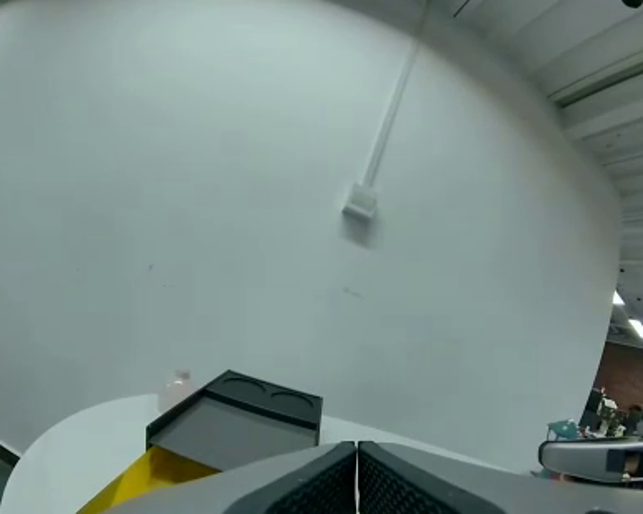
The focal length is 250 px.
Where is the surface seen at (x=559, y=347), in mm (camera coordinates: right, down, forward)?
(1261, 418, 918)

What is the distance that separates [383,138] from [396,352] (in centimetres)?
72.8

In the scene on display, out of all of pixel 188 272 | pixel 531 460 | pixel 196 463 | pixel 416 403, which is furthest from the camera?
pixel 531 460

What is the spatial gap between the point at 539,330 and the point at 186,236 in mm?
1482

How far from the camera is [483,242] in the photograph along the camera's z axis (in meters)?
0.86

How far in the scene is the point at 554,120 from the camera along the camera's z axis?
42.30 inches

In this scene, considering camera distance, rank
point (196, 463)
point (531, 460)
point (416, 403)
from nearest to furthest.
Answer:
point (196, 463) → point (416, 403) → point (531, 460)

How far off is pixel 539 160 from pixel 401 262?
3.273 ft

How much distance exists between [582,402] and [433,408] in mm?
1388

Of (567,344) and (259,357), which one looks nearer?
(259,357)

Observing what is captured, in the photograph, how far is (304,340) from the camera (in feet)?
2.35

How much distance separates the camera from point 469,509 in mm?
37

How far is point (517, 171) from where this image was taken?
94.6 centimetres

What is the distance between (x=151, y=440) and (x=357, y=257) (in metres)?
0.67

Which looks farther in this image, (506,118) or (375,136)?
(506,118)

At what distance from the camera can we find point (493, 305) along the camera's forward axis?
84.6cm

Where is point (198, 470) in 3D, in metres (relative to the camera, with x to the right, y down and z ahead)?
(-0.158, 0.240, 0.217)

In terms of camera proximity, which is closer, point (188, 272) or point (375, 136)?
point (188, 272)

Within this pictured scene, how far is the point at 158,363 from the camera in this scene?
0.64 metres

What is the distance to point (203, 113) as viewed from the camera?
0.74m

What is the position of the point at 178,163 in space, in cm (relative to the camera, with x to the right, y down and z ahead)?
(-42.4, -28.9, 71.5)

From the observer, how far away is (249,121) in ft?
2.51

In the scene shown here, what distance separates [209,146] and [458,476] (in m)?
0.88
